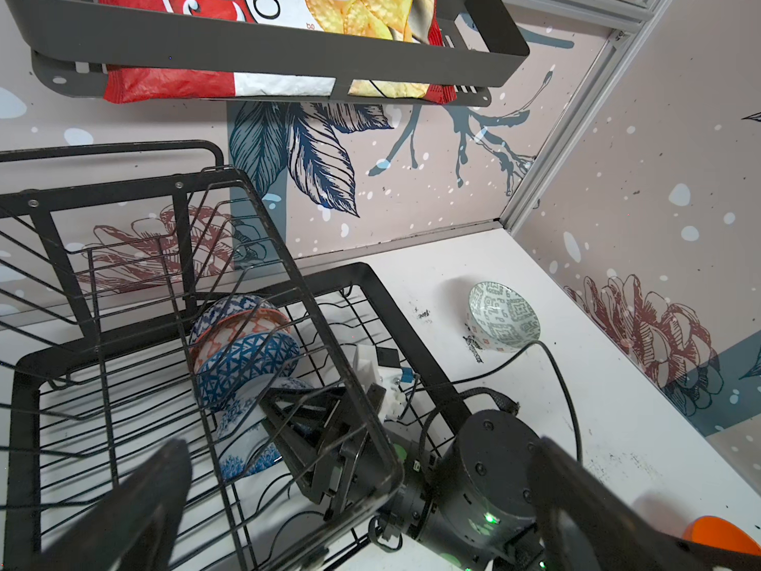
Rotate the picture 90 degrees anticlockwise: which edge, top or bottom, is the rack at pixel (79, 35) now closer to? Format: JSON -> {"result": "bottom"}
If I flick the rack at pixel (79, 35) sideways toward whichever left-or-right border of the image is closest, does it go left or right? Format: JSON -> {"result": "left"}
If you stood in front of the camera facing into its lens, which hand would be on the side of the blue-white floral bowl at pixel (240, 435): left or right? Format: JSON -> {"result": "right"}
